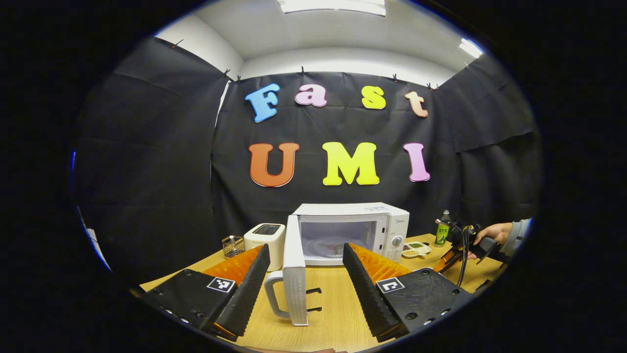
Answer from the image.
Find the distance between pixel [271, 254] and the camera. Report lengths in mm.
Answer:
around 427 mm
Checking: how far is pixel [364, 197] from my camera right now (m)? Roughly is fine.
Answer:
around 0.84 m
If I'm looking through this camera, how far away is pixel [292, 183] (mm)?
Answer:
around 866 mm
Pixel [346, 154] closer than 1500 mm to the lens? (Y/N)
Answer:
Y
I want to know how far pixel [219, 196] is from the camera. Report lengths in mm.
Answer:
around 832 mm
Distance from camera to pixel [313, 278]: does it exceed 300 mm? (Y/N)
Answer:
Y
